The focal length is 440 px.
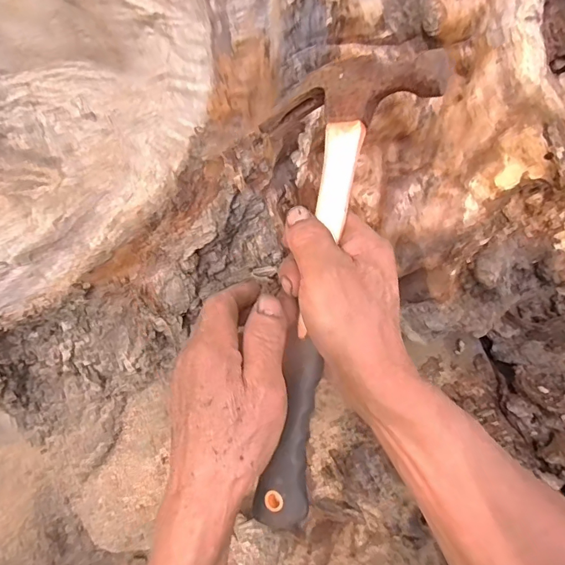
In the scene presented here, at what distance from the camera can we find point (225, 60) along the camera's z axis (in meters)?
0.290

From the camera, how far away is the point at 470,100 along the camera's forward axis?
0.467 metres

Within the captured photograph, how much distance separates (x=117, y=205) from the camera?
374 mm

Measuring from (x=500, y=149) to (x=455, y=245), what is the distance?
123 mm

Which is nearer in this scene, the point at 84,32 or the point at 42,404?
the point at 84,32

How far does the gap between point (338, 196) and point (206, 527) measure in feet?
0.727

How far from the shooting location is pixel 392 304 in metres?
0.277

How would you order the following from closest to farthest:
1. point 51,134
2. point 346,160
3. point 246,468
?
point 246,468 → point 346,160 → point 51,134

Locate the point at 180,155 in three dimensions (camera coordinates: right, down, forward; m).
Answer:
(-0.078, -0.098, 0.340)

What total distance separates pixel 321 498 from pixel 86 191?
0.596m

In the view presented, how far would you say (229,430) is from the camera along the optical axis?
0.820ft

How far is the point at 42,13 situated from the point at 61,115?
3.09 inches

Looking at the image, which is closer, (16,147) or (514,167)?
(16,147)

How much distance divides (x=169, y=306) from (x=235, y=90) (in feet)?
0.617

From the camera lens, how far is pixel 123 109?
0.365 metres

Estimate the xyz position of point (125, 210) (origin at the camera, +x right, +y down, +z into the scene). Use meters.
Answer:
(-0.133, -0.061, 0.371)

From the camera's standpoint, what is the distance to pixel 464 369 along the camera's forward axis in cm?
84.4

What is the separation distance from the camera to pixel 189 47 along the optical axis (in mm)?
291

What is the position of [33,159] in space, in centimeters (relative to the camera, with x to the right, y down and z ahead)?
(-22.6, -11.1, 39.9)

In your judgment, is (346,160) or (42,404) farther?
(42,404)

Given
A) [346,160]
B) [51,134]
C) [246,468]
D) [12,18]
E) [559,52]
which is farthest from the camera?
[559,52]

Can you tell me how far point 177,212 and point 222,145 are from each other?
70 mm

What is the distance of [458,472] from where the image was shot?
26.8 centimetres
